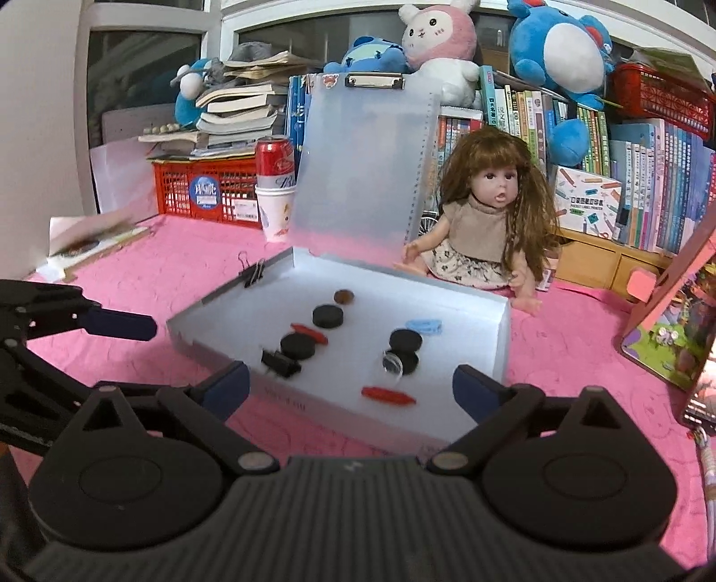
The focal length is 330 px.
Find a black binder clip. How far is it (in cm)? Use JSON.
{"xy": [280, 361], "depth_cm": 28.0}
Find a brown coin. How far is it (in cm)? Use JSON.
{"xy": [343, 296], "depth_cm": 38.9}
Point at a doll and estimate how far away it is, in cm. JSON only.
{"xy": [488, 224], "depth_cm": 42.6}
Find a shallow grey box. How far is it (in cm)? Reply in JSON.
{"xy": [313, 403], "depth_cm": 22.6}
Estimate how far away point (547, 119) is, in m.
0.44
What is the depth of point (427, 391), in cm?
27.4
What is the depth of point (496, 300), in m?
0.37
